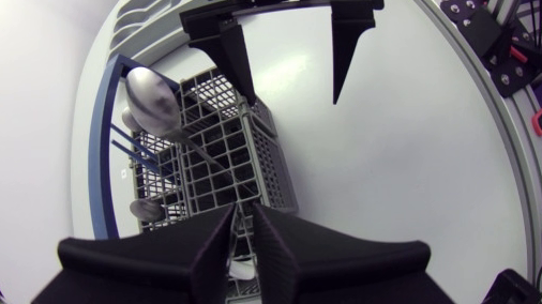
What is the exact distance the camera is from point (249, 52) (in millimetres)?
371

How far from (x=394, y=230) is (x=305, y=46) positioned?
0.280m

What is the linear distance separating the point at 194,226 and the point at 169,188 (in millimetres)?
168

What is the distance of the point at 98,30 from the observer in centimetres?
76.2

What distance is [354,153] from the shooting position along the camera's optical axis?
286mm

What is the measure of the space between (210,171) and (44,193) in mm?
568

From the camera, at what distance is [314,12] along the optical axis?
0.347 m

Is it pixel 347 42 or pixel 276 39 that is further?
pixel 276 39

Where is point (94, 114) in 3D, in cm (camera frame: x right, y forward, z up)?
(-12.8, 14.2, 2.7)

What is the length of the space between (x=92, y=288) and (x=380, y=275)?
57 mm

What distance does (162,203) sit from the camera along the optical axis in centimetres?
22.3

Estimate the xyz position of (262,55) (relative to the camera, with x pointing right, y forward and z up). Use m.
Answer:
(-0.010, 0.361, 0.152)

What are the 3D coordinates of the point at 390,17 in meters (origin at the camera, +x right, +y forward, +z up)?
(0.191, 0.301, 0.203)

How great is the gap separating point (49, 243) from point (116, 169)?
298 millimetres

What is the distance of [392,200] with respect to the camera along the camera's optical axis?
258 millimetres

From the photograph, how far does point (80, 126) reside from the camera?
1.717 feet

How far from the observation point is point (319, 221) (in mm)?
282

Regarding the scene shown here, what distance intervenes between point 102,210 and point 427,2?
45.2 cm

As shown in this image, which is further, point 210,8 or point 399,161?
point 399,161

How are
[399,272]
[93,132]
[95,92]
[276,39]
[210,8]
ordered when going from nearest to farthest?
[399,272] → [93,132] → [210,8] → [276,39] → [95,92]

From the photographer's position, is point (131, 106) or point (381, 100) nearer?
point (131, 106)

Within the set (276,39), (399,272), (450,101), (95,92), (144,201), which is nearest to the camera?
(399,272)

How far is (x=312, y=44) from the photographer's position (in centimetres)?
33.6
